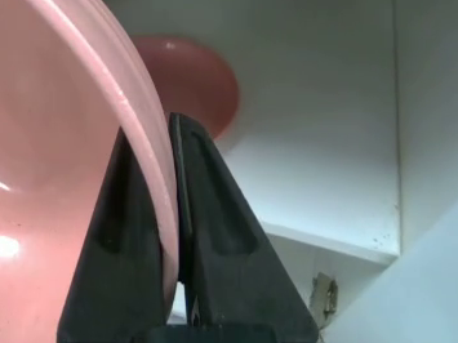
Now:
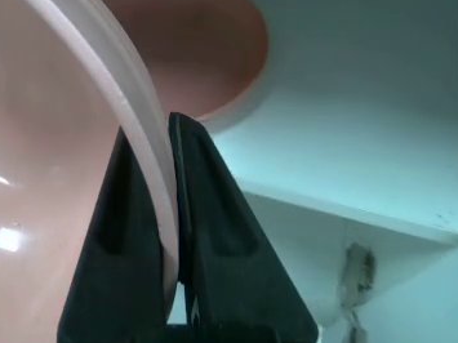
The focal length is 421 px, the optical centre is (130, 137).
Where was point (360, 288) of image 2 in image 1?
[326, 313]
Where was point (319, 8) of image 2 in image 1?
[282, 67]
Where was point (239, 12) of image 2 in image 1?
[214, 70]
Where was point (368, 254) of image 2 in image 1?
[332, 283]
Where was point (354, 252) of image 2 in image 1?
[319, 280]
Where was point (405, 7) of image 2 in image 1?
[353, 68]
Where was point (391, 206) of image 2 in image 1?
[338, 232]
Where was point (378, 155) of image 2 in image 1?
[329, 190]
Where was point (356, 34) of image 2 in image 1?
[313, 90]
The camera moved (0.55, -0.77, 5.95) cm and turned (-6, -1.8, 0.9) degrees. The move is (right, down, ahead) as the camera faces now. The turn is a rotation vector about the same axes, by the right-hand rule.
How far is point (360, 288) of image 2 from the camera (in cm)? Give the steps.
Same point in image 1: (326, 313)
Lens distortion: small
Corrected for the turn = (326, 313) rotated by (6, 1.8, -0.9) degrees = (337, 262)
Shift in y = 262 - 288 = -26 px
Pixels from centre = 262 - 137 = 125 px
Depth = (focal length * move down - pixels from centre * move ahead) / shift = (421 * (-0.77) - 125 * 5.95) / (-26) = (-324.17 - 743.75) / (-26) = -1067.92 / (-26) = 41.1 cm
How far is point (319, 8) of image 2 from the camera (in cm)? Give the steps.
Same point in image 1: (282, 67)
Lens distortion: small
Corrected for the turn = (282, 67) rotated by (6, 1.8, -0.9) degrees = (299, 17)
Shift in x = 299 - 319 = -20 px
Pixels from centre = 299 - 130 = 169 px
Depth = (focal length * move right - pixels from centre * move ahead) / shift = (421 * 0.55 - 169 * 5.95) / (-20) = (231.55 - 1005.55) / (-20) = -774 / (-20) = 38.7 cm
